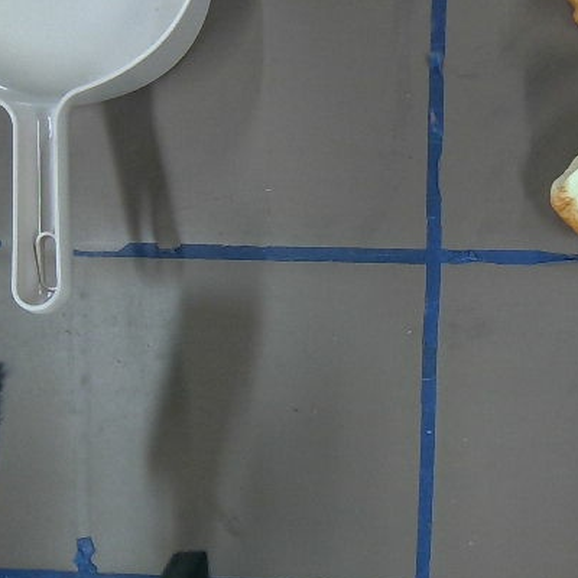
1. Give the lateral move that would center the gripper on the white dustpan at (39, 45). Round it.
Left: 0.23 m.
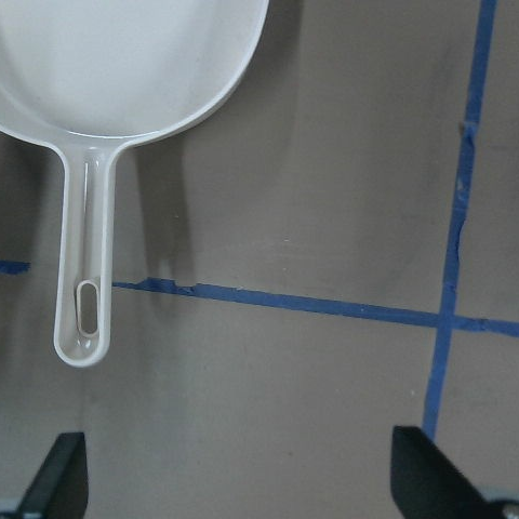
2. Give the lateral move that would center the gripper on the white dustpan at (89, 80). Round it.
Left: 0.09 m.
